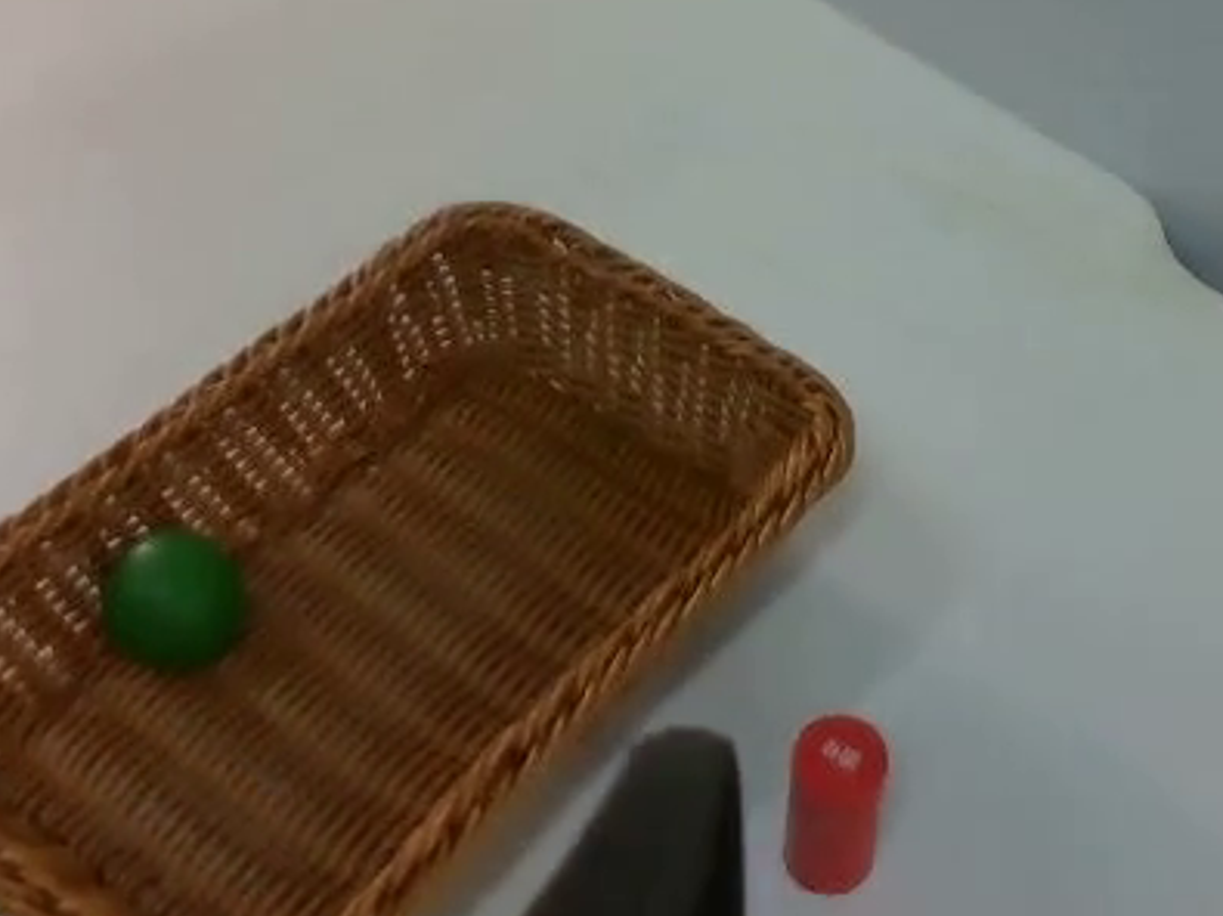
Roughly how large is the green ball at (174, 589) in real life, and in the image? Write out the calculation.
Actual span: about 4.5 cm
Opposite edges: (174, 530), (174, 669)
Span in the image = 669 - 530 = 139 px
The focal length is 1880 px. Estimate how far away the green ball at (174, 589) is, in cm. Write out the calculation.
Distance = focal length * actual span / span in the image = 1880 * 4.5 / 139 = 60.9 cm
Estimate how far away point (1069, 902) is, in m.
0.609
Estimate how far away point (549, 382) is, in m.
0.742
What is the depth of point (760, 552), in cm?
63.1
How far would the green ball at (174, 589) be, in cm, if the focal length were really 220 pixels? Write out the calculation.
Distance = focal length * actual span / span in the image = 220 * 4.5 / 139 = 7.1 cm
